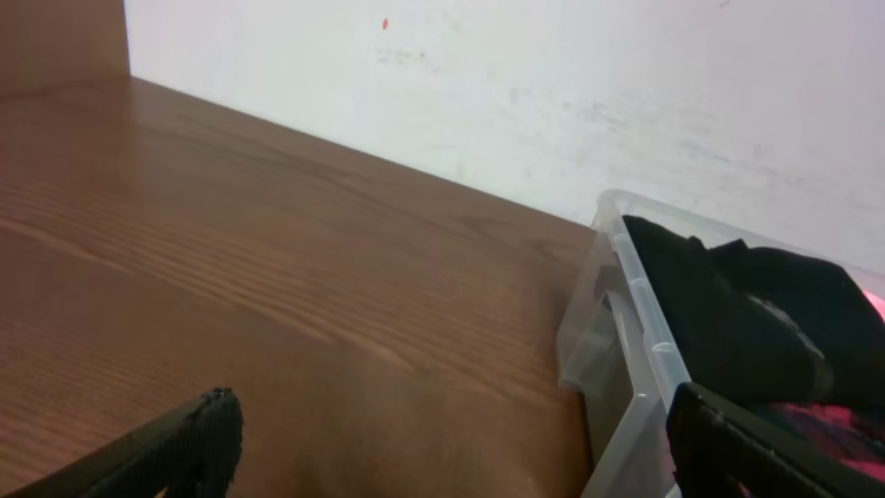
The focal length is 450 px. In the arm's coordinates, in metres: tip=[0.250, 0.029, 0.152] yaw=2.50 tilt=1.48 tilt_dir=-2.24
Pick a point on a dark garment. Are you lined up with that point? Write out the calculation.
Dark garment: pixel (776, 324)
Going straight down, the gripper lands: below the image
Offset right in the image: about 0.205 m
Offset up in the image: about 0.130 m
Image right, in the arm's axes = (cos(yaw), sin(yaw)) = (cos(2.50), sin(2.50)) = (-0.801, 0.598)
Image up, in the arm's axes = (-sin(yaw), cos(yaw)) = (-0.598, -0.801)
Move = offset right * image right + offset up * image up = 0.205 * (-0.801, 0.598) + 0.130 * (-0.598, -0.801) = (-0.242, 0.018) m
Goal = tip + move = (0.250, 0.029) + (-0.242, 0.018) = (0.008, 0.047) m
Length of the move = sqrt((-0.242)^2 + 0.018^2) = 0.243 m
Lined up (within 0.02 m)? 0.243 >= 0.02, so no
